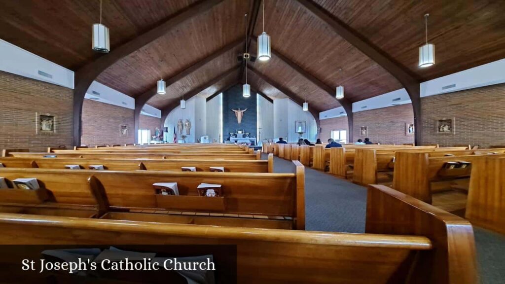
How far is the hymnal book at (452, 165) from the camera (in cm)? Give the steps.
Edges: (443, 165), (457, 165)
True span ≈ 17.0 cm
Span in pixels = 457 - 443 = 14 px
Focal length ≈ 210 px
Depth = focal length · true span / span in pixels = 210 · 17.0 / 14 = 255.0 cm
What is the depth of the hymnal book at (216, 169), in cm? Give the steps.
Edges: (209, 169), (224, 169)
True span ≈ 13.3 cm
Span in pixels = 224 - 209 = 15 px
Depth = focal length · true span / span in pixels = 210 · 13.3 / 15 = 186.2 cm
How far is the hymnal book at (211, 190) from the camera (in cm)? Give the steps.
Edges: (197, 189), (222, 191)
True span ≈ 16.1 cm
Span in pixels = √((222 - 197)² + (191 - 189)²) = 25 px
Depth = focal length · true span / span in pixels = 210 · 16.1 / 25 = 135.2 cm
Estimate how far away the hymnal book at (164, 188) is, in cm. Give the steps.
Edges: (154, 188), (178, 188)
True span ≈ 15.3 cm
Span in pixels = 178 - 154 = 24 px
Depth = focal length · true span / span in pixels = 210 · 15.3 / 24 = 133.9 cm
